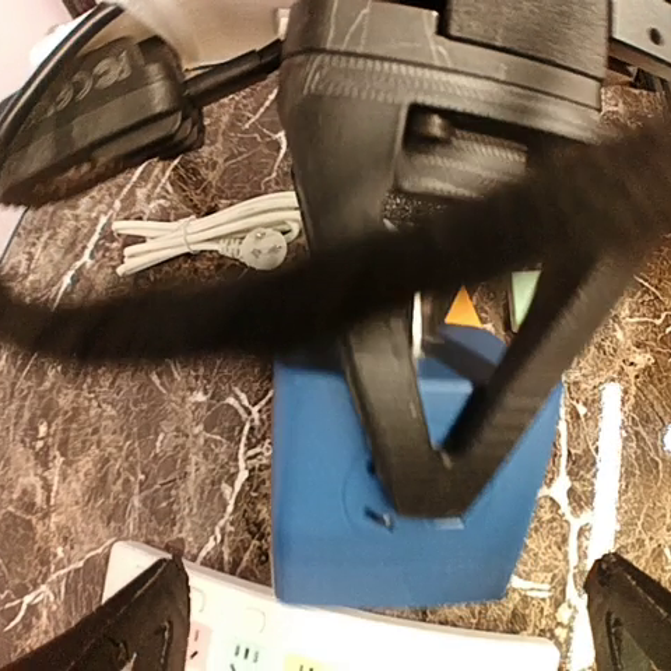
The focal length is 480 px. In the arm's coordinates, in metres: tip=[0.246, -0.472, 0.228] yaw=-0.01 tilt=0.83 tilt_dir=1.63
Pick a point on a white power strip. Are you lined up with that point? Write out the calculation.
White power strip: pixel (243, 629)
Spot straight below the gripper: (396, 588)
Error right in the image ≈ -0.106 m
Error up in the image ≈ -0.052 m
Image right, in the arm's axes = (cos(yaw), sin(yaw)) = (cos(-0.01), sin(-0.01)) = (1.000, -0.010)
Image up, in the arm's axes = (-sin(yaw), cos(yaw)) = (0.010, 1.000)
Move = error right × image right + error up × image up = -0.106 × (1.000, -0.010) + (-0.052) × (0.010, 1.000) = (-0.107, -0.051) m
Goal = tip + move = (0.246, -0.472) + (-0.107, -0.051) = (0.139, -0.523) m
Length of the move = √((-0.107)² + (-0.051)²) = 0.119 m
Lined up (within 0.02 m)? 0.119 ≥ 0.02, so no
